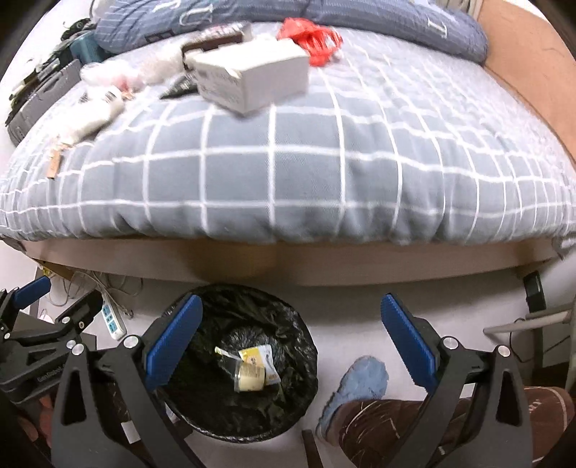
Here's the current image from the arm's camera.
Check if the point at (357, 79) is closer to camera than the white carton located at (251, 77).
no
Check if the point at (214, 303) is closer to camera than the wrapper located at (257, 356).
yes
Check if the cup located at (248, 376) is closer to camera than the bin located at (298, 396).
no
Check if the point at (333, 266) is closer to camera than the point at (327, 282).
yes
